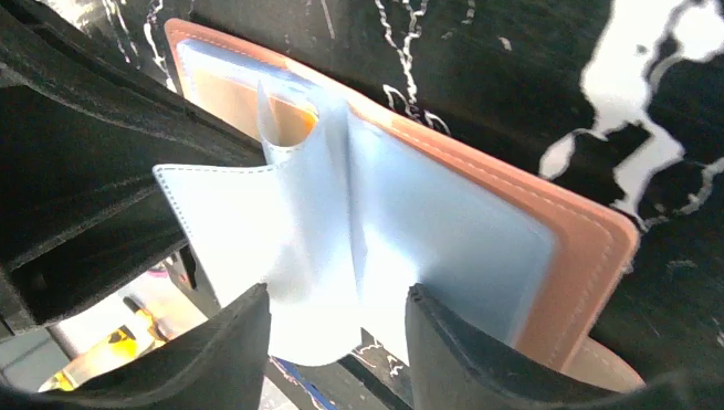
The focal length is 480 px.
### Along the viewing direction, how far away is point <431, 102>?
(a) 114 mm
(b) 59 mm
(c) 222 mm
(a)

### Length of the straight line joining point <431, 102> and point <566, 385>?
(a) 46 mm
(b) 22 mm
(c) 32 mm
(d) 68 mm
(d)

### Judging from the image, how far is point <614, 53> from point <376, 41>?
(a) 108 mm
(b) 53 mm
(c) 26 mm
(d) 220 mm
(b)

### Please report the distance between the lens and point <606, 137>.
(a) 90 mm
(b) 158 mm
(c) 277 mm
(a)

